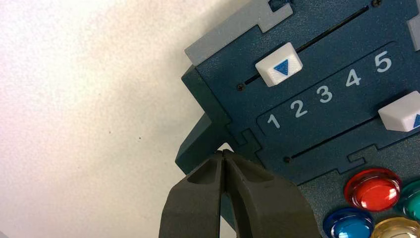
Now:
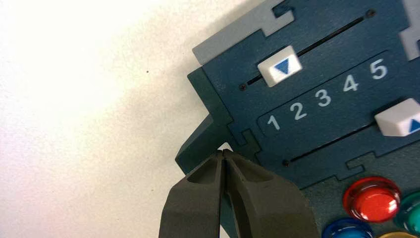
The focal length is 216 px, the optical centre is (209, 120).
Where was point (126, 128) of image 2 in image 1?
[70, 58]
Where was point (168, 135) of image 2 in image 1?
[119, 64]
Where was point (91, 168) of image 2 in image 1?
[38, 109]
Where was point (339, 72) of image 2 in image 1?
moved
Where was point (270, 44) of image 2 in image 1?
moved
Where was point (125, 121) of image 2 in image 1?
[67, 48]
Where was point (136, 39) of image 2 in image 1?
out of view
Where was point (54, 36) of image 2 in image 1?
out of view
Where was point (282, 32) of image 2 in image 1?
moved
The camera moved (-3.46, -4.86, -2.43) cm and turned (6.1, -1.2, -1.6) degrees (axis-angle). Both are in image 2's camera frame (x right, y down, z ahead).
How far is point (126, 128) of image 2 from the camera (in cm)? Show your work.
In image 1: (70, 58)
Lens distortion: small
Corrected for the turn = (70, 58) rotated by (-6.1, 1.2, 1.6) degrees = (81, 79)
Disparity in y = 79 − 128 = -49 px
Pixels from centre = 79 − 120 = -41 px
Depth = (focal length × move down − pixels from centre × move ahead) ÷ disparity = (216 × (-4.86) − (-41) × (-2.43)) ÷ (-49) = (-1049.76 − 99.63) ÷ (-49) = -1149.39 ÷ (-49) = 23.5 cm
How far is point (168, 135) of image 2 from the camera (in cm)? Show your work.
In image 1: (119, 64)
Lens distortion: small
Corrected for the turn = (119, 64) rotated by (-6.1, 1.2, 1.6) degrees = (127, 86)
Disparity in y = 86 − 135 = -49 px
Pixels from centre = 86 − 120 = -34 px
Depth = (focal length × move down − pixels from centre × move ahead) ÷ disparity = (216 × (-4.86) − (-34) × (-2.43)) ÷ (-49) = (-1049.76 − 82.62) ÷ (-49) = -1132.38 ÷ (-49) = 23.1 cm
